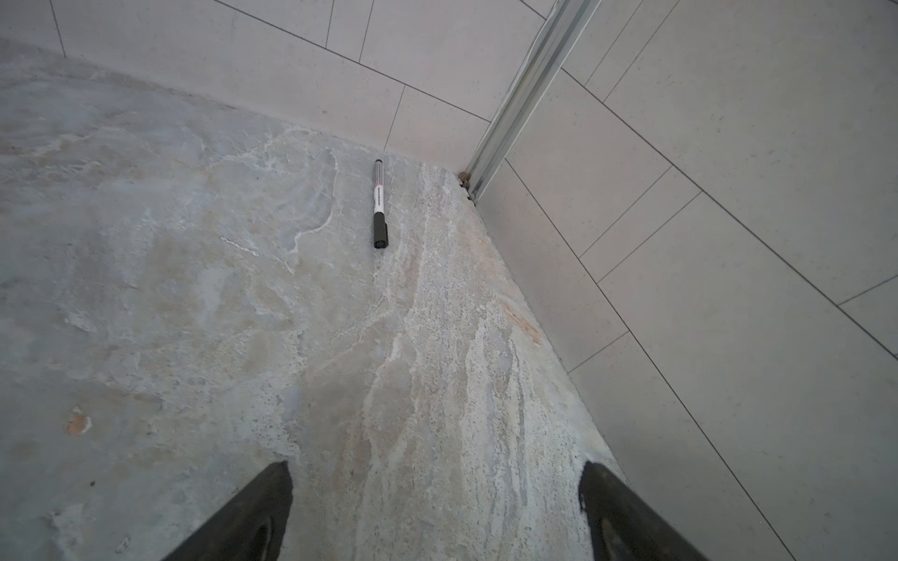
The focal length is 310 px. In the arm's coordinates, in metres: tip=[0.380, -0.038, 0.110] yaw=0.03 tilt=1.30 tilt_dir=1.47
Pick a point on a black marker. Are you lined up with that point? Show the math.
Black marker: pixel (380, 204)
Going straight down, the gripper lands at: (359, 536)
Gap right in the picture ≈ -0.032 m, ignoring height (the point only appears right of the landing spot because of the viewpoint)
Gap up in the picture ≈ 0.260 m
Picture right, in the arm's axes = (cos(yaw), sin(yaw)) = (cos(0.03), sin(0.03)) = (1.000, 0.030)
Picture up, in the arm's axes = (-sin(yaw), cos(yaw)) = (-0.030, 1.000)
Move = gap right * picture right + gap up * picture up = -0.032 * (1.000, 0.030) + 0.260 * (-0.030, 1.000) = (-0.040, 0.259) m
New position = tip + move = (0.380, -0.038) + (-0.040, 0.259) = (0.340, 0.221) m
Distance to move = sqrt((-0.040)^2 + 0.259^2) = 0.262 m
Lined up (within 0.02 m)? 0.262 >= 0.02, so no
